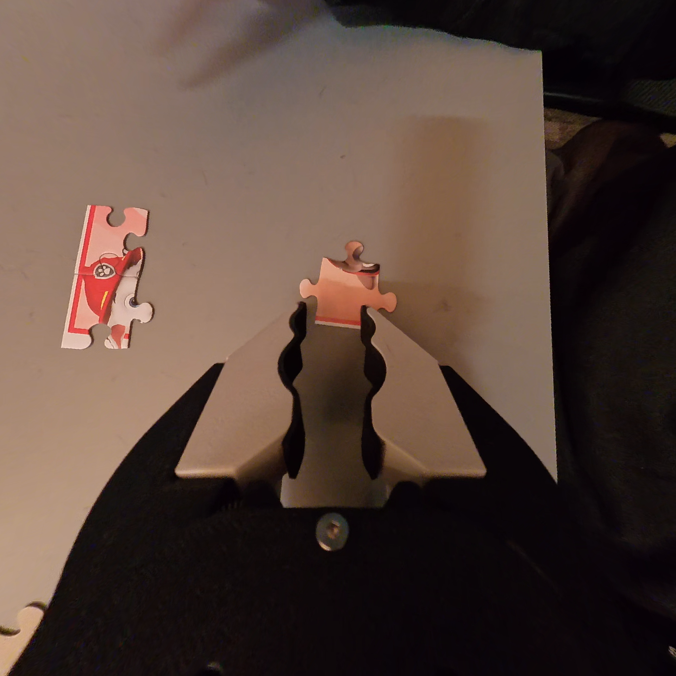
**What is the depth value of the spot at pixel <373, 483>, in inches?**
5.8 in

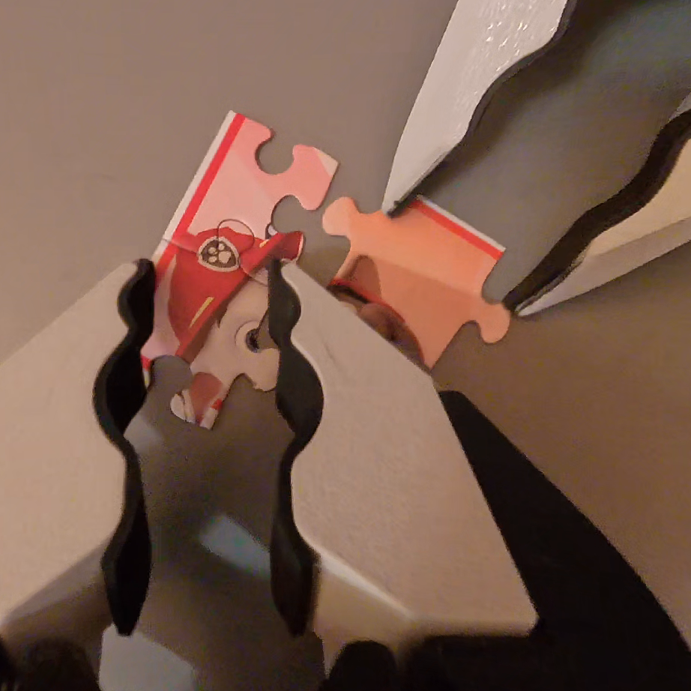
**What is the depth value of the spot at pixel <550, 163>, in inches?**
7.0 in

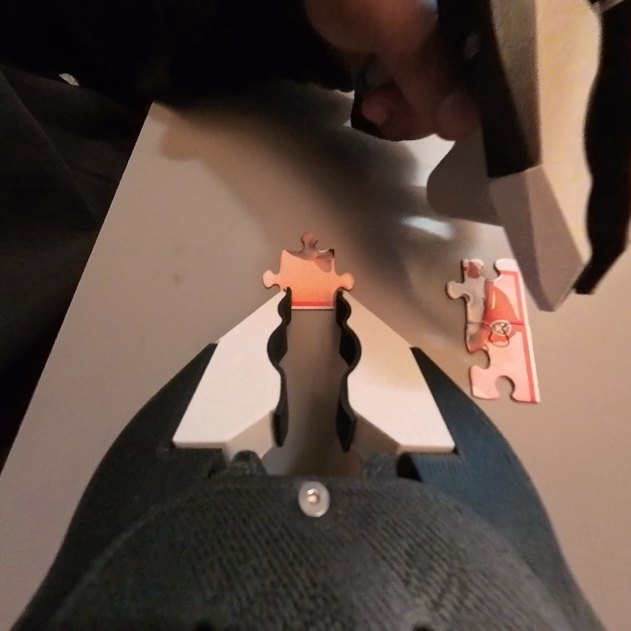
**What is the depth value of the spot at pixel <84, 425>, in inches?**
5.7 in

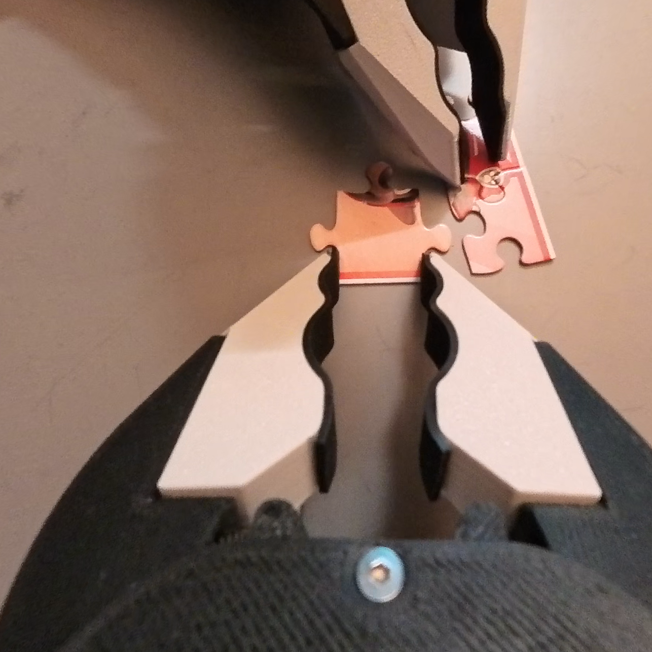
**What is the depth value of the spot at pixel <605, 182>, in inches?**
5.7 in

